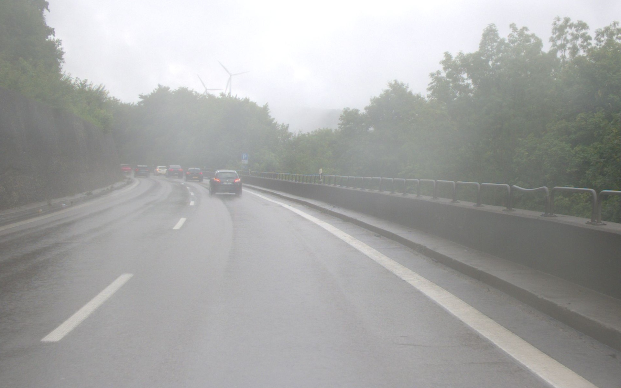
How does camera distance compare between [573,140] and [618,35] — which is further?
[618,35]

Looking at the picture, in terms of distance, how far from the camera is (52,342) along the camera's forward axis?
31.5 ft

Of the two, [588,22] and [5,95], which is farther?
[588,22]

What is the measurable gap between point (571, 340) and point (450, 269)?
6.91 meters

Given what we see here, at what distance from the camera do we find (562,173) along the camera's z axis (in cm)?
4465

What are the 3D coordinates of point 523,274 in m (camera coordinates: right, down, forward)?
(2.89, 1.12, 14.87)

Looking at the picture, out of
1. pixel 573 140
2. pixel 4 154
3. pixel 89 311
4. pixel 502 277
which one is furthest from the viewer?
pixel 573 140

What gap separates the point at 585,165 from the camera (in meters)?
43.7

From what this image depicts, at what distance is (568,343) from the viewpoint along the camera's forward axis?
9.99 meters

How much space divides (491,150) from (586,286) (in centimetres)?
6127

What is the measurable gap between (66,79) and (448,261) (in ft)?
127

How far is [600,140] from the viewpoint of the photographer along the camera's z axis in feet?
148

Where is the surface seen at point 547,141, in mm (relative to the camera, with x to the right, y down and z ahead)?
(10727, -2191, 49796)

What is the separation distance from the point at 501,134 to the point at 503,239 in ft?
147

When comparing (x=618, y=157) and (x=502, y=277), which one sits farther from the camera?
(x=618, y=157)

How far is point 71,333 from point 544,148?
42.0 metres

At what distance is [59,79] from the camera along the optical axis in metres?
52.8

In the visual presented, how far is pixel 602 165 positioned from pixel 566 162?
81.9 inches

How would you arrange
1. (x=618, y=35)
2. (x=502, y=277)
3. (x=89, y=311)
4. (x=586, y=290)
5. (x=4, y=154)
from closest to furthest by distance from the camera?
(x=89, y=311) < (x=586, y=290) < (x=502, y=277) < (x=4, y=154) < (x=618, y=35)

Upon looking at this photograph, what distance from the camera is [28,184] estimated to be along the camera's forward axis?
37119 millimetres

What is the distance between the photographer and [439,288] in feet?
47.4

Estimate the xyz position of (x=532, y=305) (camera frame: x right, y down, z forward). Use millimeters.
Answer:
(2465, 1255, 12180)

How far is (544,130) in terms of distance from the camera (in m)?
57.8
